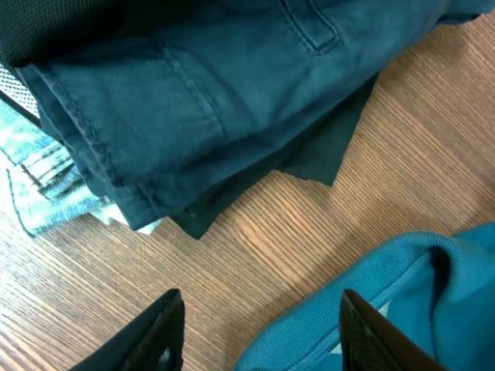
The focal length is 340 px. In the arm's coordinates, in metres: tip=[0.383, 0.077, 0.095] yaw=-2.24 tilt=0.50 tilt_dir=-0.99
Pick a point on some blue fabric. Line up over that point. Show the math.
Blue fabric: at (488, 289)
Where the gripper would land: (232, 246)
Error right in the image ≈ 0.152 m
Error up in the image ≈ -0.026 m
Image right, in the arm's axes = (cos(yaw), sin(yaw)) = (cos(-2.24), sin(-2.24)) = (-0.620, -0.784)
Image up, in the arm's axes = (-sin(yaw), cos(yaw)) = (0.784, -0.620)
Move = error right × image right + error up × image up = 0.152 × (-0.620, -0.784) + (-0.026) × (0.784, -0.620) = (-0.115, -0.103) m
New position = tip + move = (0.383, 0.077) + (-0.115, -0.103) = (0.268, -0.026) m
Distance to move = √((-0.115)² + (-0.103)²) = 0.154 m
Lined up already (within 0.02 m)? 0.154 ≥ 0.02, so no
